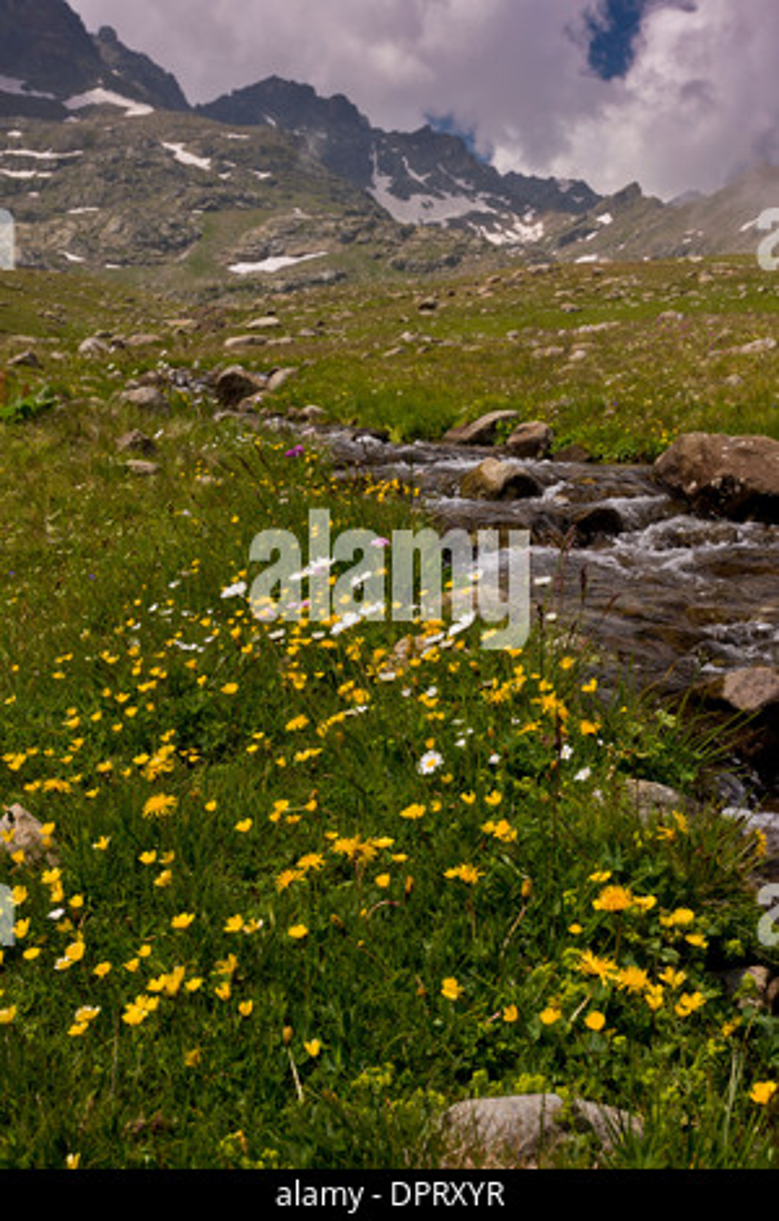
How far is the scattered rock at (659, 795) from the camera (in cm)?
349.1
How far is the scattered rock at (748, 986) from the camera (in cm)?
261.1
